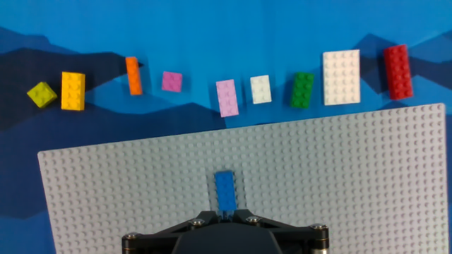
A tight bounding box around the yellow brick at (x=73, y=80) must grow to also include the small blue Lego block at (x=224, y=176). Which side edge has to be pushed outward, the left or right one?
Right.
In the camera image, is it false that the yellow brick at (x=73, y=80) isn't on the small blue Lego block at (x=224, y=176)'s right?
No.
